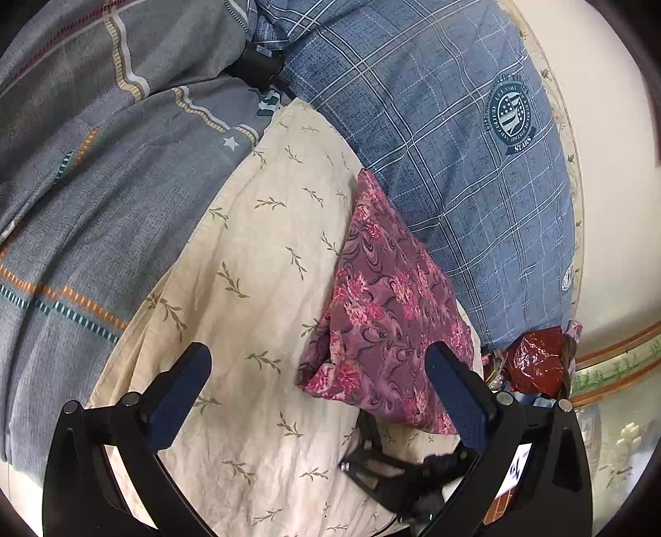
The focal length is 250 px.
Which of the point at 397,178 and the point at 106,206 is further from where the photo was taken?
the point at 397,178

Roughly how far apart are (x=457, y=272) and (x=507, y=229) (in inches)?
6.05

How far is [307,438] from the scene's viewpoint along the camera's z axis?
15.4 centimetres

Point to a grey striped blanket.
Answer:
(83, 165)

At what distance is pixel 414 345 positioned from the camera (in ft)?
0.803

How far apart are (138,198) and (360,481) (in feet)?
0.915

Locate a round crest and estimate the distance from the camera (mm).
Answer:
[511, 114], 284 mm

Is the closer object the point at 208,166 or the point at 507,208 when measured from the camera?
the point at 208,166

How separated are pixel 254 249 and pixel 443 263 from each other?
0.441 meters

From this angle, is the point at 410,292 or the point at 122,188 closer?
the point at 122,188

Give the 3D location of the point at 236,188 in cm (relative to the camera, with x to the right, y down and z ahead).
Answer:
(-6.3, -6.3, 18.1)

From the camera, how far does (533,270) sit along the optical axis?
1.596ft

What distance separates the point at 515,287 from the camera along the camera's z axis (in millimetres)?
517

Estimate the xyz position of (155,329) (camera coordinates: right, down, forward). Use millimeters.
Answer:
(-89, 33, 116)

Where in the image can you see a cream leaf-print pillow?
(265, 269)

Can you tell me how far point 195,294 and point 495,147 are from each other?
0.485 metres

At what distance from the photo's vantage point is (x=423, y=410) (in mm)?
231

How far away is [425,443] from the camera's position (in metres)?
0.271

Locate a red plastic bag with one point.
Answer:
(537, 368)

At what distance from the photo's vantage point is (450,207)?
0.407m

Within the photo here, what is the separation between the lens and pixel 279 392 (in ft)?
0.496
